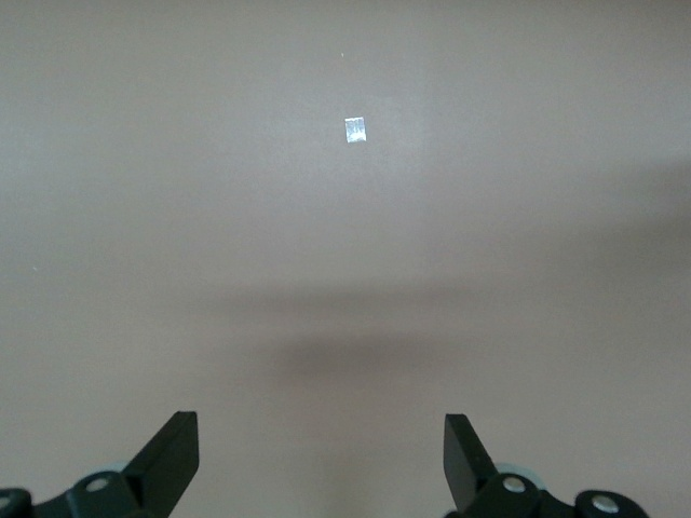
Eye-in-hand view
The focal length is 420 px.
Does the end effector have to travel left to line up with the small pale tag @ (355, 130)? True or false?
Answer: false
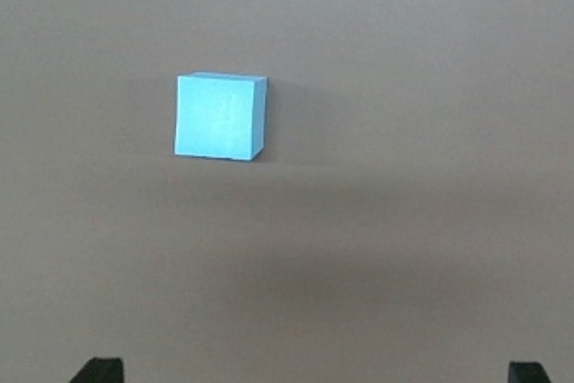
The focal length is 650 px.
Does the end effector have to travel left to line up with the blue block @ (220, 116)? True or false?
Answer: true
